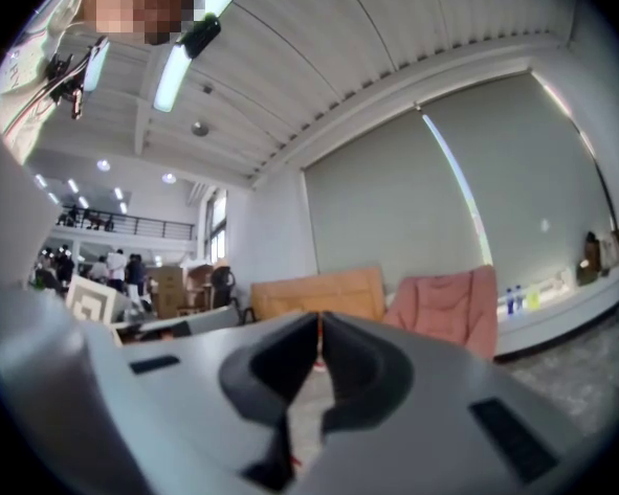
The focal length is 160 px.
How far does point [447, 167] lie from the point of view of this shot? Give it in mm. The depth is 1033 mm.
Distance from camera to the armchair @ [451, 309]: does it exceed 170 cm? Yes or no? No
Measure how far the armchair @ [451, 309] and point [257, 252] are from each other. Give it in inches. 101.5 in
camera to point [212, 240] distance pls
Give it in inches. Close to 198.2 in.
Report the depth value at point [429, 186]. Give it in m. It's 1.159 m away.
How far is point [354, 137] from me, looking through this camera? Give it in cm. Point [354, 137] sits about 167.4 cm away.
